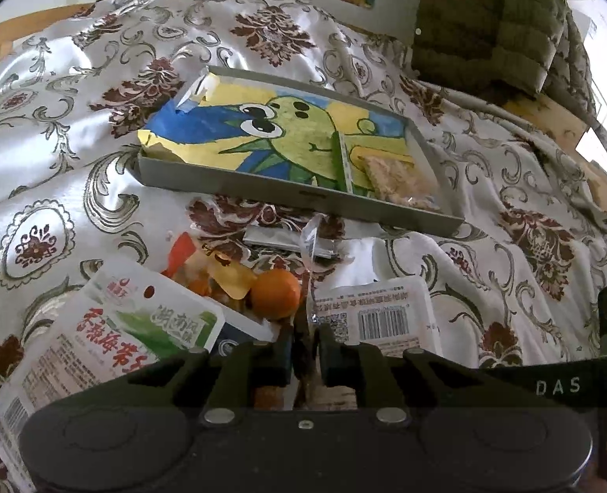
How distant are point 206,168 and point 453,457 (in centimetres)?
25.8

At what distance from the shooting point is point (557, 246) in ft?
0.981

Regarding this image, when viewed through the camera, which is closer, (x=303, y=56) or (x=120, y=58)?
(x=120, y=58)

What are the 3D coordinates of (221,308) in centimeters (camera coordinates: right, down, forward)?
(-4.5, 3.4, 15.4)

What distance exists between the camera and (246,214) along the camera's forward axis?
0.883 feet

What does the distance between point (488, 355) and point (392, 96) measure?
0.509 meters

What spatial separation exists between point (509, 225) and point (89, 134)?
0.538m

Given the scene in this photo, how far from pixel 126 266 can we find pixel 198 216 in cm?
9.7

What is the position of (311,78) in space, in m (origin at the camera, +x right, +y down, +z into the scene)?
(0.014, -0.296, 0.456)

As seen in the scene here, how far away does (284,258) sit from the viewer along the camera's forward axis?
0.228m

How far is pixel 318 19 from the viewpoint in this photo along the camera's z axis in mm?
499

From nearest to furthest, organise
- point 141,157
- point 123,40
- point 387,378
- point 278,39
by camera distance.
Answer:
1. point 387,378
2. point 141,157
3. point 123,40
4. point 278,39

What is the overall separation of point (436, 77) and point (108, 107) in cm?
75.8

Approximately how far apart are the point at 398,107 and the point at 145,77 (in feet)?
1.513

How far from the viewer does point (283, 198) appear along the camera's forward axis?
10.90 inches

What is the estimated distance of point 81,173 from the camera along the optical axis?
0.193 metres

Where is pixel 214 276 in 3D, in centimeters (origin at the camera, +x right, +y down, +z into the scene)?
(-5.6, 1.8, 17.8)

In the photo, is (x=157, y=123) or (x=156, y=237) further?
(x=157, y=123)

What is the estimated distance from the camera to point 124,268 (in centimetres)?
15.8

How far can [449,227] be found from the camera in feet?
1.017

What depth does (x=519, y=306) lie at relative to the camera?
259mm

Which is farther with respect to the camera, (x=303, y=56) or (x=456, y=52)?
(x=456, y=52)

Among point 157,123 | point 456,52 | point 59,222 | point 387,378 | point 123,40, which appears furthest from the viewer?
point 456,52
